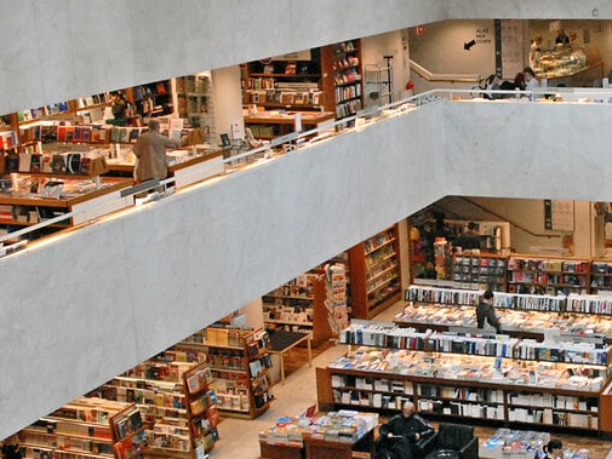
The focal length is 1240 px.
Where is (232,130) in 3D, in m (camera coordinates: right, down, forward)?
(-1.01, -1.36, 17.08)

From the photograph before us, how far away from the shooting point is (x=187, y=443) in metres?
16.0

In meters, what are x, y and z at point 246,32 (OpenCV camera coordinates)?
(-0.74, -2.47, 15.52)

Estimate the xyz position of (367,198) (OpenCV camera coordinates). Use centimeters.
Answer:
(87, -44, 1747)

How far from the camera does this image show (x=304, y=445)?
50.9 ft

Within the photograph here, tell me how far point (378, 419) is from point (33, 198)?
17.5 feet

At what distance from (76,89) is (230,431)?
599cm

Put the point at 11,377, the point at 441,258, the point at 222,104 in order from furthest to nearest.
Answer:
the point at 441,258 > the point at 222,104 > the point at 11,377

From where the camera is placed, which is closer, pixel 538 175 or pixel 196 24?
pixel 196 24

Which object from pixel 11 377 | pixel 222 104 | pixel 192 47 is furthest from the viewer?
pixel 222 104

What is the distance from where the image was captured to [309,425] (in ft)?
51.3

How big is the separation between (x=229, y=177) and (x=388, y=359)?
4012mm

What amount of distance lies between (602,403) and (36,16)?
8.31m

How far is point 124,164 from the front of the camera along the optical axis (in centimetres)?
1641

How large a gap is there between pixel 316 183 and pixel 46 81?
15.8 ft

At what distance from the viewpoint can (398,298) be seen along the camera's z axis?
71.6ft

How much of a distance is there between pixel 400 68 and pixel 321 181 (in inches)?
271

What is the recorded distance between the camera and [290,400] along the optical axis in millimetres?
17638

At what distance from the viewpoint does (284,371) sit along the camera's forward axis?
18654mm

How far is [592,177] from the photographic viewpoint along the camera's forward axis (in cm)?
1903

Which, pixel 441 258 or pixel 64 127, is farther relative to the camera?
pixel 441 258

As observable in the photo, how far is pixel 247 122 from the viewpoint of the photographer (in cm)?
2028
